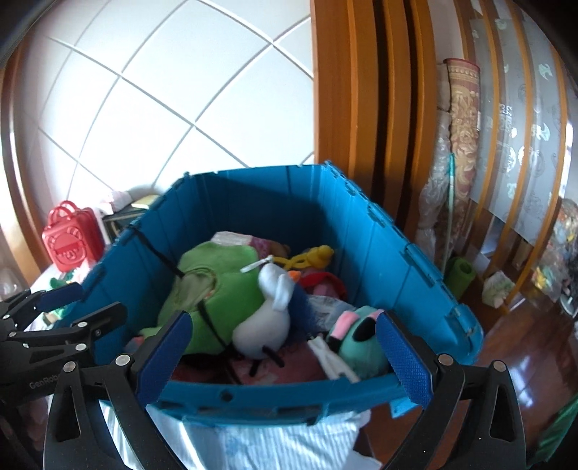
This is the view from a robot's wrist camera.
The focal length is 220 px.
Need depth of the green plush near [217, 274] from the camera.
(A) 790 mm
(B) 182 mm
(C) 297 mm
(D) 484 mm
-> C
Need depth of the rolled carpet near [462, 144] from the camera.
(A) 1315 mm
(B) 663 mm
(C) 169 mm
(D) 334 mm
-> B
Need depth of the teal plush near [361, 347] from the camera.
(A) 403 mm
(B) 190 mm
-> B
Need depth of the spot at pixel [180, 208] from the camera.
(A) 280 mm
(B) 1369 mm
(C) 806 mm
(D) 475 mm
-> D
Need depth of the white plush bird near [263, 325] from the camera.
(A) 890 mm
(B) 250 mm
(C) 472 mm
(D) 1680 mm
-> B
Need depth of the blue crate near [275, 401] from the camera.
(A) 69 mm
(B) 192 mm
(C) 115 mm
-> C
